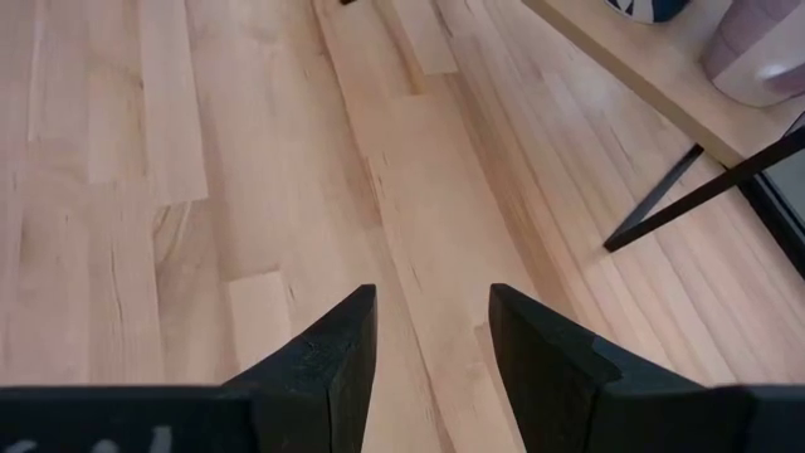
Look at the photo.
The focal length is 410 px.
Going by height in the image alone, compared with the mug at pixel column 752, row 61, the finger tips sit lower.
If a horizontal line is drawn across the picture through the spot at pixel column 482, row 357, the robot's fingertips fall above it.
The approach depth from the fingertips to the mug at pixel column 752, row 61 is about 17.1 centimeters.
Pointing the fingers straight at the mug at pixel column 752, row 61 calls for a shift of 20.4 centimeters right and 6.6 centimeters up.
